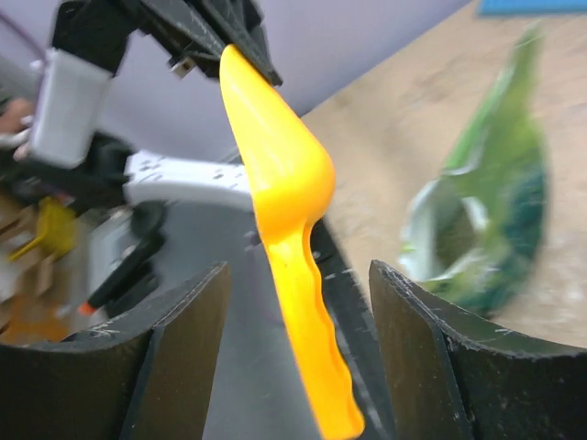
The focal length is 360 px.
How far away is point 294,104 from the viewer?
2.750 ft

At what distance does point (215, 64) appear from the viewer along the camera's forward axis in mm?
241

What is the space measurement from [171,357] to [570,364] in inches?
3.08

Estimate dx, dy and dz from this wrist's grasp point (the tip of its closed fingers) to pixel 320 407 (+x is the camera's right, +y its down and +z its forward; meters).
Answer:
(0.012, 0.077, 0.038)

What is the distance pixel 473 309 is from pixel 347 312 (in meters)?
0.212

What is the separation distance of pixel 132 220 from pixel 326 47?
23.76 inches

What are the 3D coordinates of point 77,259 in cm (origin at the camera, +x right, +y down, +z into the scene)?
(-149.2, 22.9, 238.7)

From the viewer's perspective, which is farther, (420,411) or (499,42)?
(499,42)

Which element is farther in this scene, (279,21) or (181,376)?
(279,21)

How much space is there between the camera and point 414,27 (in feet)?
2.586

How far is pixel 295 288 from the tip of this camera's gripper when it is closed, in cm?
4.5

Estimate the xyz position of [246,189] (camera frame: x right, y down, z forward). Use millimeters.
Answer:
(-82, -55, 544)

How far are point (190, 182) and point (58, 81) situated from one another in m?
0.218

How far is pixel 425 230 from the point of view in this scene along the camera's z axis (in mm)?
349

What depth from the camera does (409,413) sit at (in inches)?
3.80

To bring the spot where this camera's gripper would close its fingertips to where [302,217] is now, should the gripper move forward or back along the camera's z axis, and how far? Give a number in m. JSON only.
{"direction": "forward", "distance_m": 0.041}

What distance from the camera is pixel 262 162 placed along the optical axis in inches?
7.28

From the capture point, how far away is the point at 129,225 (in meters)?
0.885

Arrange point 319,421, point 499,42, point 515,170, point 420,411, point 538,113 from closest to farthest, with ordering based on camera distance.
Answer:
1. point 420,411
2. point 319,421
3. point 515,170
4. point 538,113
5. point 499,42

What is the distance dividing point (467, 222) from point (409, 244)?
0.056 meters

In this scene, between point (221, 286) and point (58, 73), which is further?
point (58, 73)

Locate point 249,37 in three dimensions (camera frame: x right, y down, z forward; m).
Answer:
(-0.030, -0.108, 0.205)

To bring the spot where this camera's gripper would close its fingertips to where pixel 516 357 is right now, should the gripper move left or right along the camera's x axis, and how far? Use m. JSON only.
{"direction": "right", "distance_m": 0.031}

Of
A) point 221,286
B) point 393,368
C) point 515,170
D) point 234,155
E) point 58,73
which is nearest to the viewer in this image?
point 393,368

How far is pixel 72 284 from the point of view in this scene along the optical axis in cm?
228.9

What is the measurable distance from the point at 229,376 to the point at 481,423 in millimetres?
610

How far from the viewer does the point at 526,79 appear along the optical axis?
0.292 meters
